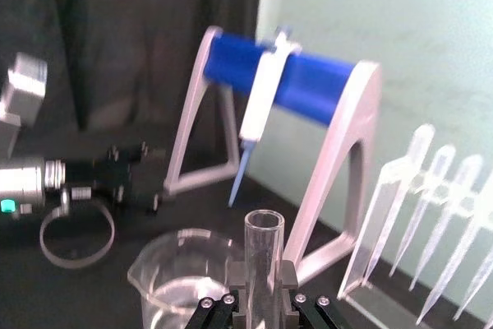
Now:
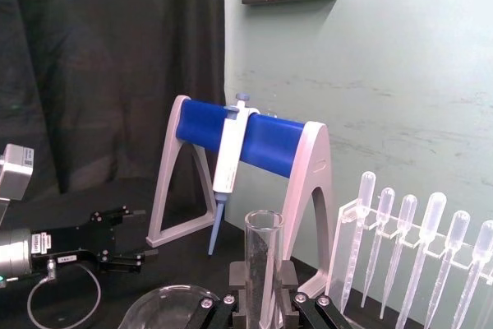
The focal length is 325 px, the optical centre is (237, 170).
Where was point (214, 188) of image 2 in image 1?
[241, 135]
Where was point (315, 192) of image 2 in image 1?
[355, 147]
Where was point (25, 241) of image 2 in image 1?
[38, 167]
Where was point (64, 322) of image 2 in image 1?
[77, 257]
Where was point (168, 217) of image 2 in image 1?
[187, 162]
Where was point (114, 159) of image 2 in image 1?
[135, 99]
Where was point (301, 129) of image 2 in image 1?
[351, 70]
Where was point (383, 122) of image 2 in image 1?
[431, 81]
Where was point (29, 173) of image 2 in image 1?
[42, 95]
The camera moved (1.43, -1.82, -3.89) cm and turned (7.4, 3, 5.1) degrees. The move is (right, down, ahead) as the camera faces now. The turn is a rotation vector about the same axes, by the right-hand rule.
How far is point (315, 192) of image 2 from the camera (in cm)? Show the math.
In image 1: (355, 147)
Lens distortion: small
Corrected for the turn = (355, 147) rotated by (-7.4, -3, -5.1) degrees = (335, 180)
Shift in x = 335 - 315 = 20 px
Pixels from centre = 335 - 237 = 98 px
Depth = (focal length · move right - pixels from centre · move ahead) / shift = (325 · 1.43 - 98 · (-3.89)) / 20 = (464.75 - (-381.22)) / 20 = 845.97 / 20 = 42.3 cm
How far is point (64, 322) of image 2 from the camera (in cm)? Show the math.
In image 1: (77, 257)
Lens distortion: small
Corrected for the turn = (77, 257) rotated by (-7.4, -3, -5.1) degrees = (58, 323)
Shift in x = 58 - 64 = -6 px, too small to triangulate
Estimated depth ≈ 43.7 cm
